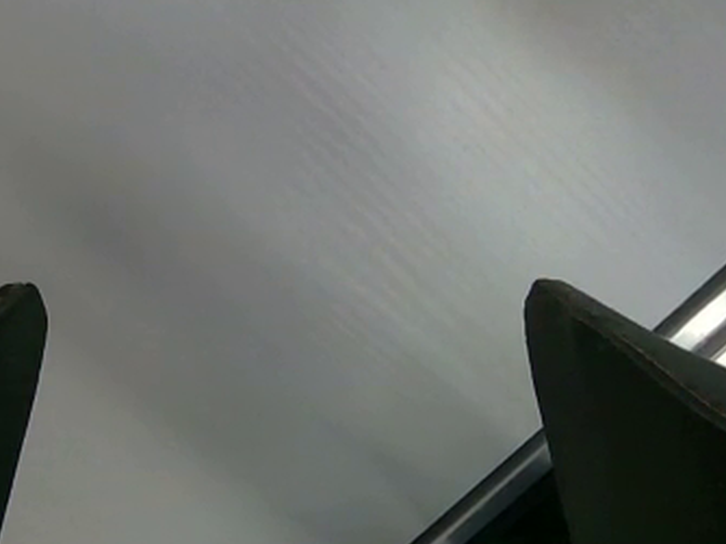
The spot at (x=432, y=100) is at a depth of 30.0 centimetres.
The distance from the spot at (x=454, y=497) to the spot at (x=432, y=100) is 16.2 centimetres.
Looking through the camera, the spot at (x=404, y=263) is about 32.0 centimetres away.
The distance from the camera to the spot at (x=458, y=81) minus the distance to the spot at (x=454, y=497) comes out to -5.8 centimetres.
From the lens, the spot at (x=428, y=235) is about 31.7 centimetres away.
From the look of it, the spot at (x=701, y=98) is 30.4 centimetres from the camera.
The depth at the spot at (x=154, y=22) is 28.5 centimetres.
